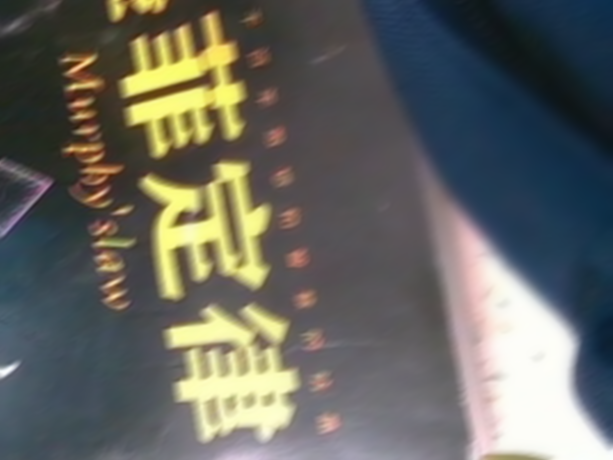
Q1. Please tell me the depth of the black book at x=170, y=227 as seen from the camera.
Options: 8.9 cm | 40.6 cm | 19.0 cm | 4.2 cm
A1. 19.0 cm

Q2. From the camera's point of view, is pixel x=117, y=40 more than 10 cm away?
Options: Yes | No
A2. Yes

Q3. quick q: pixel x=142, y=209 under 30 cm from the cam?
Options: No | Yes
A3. Yes

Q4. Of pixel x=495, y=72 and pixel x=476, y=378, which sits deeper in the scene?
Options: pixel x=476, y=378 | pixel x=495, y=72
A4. pixel x=476, y=378

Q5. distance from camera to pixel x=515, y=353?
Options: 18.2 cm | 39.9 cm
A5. 18.2 cm

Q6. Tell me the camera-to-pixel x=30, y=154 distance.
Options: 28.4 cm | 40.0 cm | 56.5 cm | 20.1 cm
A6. 20.1 cm

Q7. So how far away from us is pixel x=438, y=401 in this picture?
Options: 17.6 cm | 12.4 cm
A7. 17.6 cm

